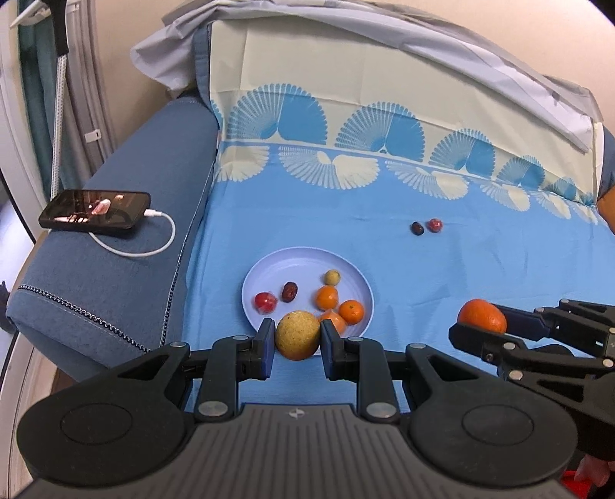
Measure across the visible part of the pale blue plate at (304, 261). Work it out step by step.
True size ≈ 20.4 cm
Opposite edges: (242, 285), (372, 294)
Apparent size = √((372 - 242)² + (294 - 285)²) = 130 px
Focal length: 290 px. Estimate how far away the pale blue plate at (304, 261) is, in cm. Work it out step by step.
Depth = focal length × true size / apparent size = 290 × 20.4 / 130 = 45.5 cm
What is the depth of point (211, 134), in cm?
62.1
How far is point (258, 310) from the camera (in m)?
0.414
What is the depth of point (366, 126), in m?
0.724
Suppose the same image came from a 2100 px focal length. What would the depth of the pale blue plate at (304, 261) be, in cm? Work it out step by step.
Depth = focal length × true size / apparent size = 2100 × 20.4 / 130 = 329.5 cm
